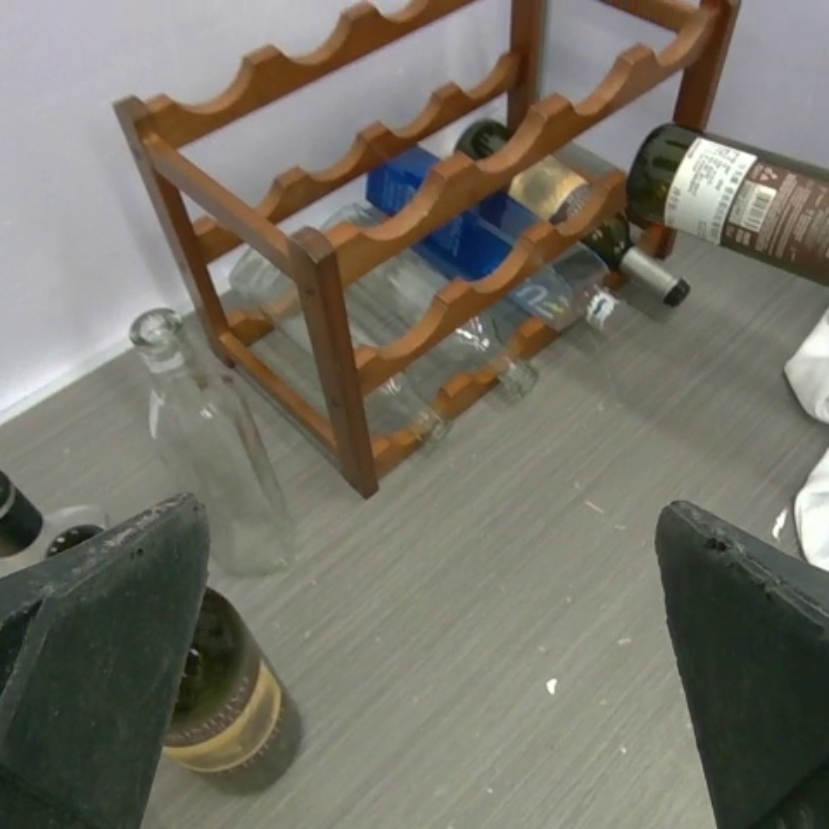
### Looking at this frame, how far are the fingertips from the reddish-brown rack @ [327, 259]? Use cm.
30.2

